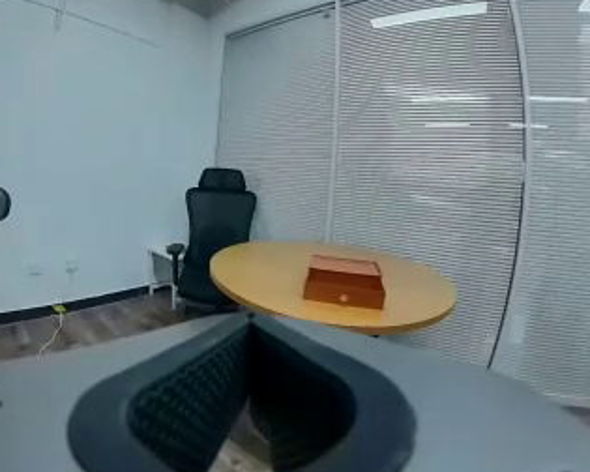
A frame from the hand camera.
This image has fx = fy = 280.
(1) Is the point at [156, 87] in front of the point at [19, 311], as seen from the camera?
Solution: No.
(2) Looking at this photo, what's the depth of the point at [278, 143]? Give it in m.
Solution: Approx. 2.01 metres.
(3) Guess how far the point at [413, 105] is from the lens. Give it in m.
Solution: Approx. 1.50 metres.
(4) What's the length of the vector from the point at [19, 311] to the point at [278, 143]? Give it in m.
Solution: Approx. 2.22 metres.
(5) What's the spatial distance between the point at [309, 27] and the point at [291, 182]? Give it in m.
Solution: Approx. 1.18 metres.
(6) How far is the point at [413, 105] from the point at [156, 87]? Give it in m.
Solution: Approx. 1.95 metres.
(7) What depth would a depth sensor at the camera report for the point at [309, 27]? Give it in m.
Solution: Approx. 1.72 metres.
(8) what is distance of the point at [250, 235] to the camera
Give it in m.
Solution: Approx. 2.09 metres.
